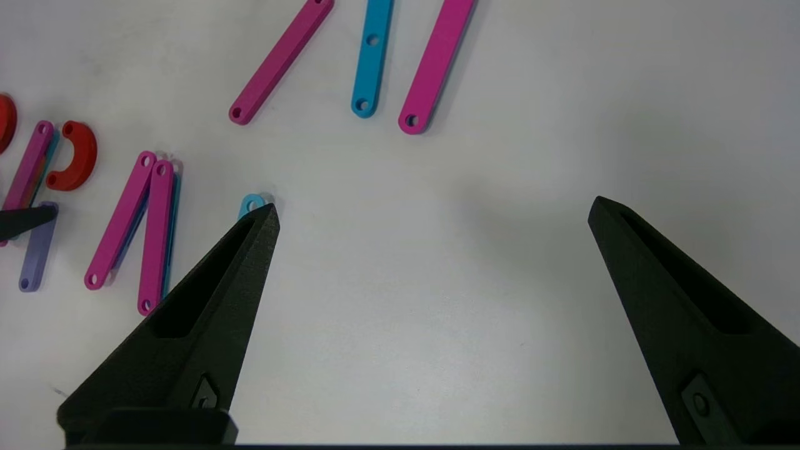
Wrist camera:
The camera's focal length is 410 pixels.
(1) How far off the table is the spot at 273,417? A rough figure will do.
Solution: 0.00 m
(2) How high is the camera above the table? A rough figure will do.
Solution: 0.27 m
